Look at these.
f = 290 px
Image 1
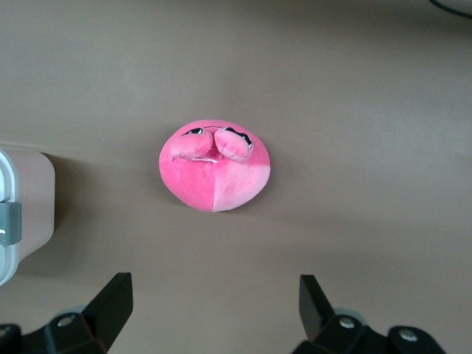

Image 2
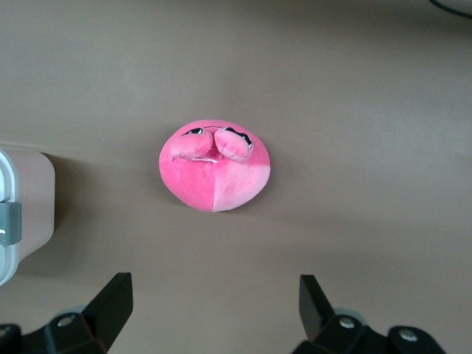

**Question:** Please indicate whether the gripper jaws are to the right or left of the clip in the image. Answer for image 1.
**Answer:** right

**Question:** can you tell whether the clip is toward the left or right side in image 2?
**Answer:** left

